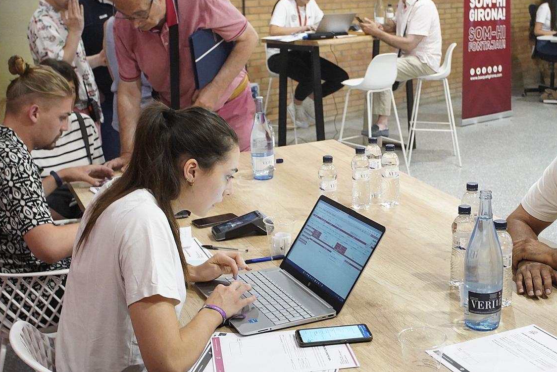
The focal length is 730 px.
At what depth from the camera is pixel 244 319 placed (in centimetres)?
174

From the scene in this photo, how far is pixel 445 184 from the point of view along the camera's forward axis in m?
5.47

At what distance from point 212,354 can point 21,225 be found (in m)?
0.94

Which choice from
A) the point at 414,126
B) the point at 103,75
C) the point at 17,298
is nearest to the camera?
the point at 17,298

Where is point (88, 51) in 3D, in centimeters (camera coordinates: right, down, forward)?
(-136, -96, 542)

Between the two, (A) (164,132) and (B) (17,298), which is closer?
(A) (164,132)

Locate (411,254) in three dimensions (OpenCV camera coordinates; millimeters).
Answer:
(387, 198, 2110)

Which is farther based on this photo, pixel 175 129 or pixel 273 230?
pixel 273 230

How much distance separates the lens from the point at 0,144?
7.47ft

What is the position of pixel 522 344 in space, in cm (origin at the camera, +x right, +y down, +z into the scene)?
(53, 34, 155)

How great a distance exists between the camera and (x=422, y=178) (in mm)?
5693

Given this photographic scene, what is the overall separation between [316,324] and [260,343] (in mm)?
149

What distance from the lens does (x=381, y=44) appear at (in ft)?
27.9

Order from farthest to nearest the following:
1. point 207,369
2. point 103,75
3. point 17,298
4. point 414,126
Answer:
point 414,126, point 103,75, point 17,298, point 207,369

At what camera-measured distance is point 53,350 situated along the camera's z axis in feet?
6.46

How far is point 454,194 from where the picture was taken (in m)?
5.05

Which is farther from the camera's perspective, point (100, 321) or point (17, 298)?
point (17, 298)

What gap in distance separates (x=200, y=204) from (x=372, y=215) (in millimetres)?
862

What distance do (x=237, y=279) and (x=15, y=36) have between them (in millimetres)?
6599

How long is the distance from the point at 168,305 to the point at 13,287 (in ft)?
3.16

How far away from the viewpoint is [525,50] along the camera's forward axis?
10.1m

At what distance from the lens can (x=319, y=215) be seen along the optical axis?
1.94m

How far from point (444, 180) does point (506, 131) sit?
2118 millimetres
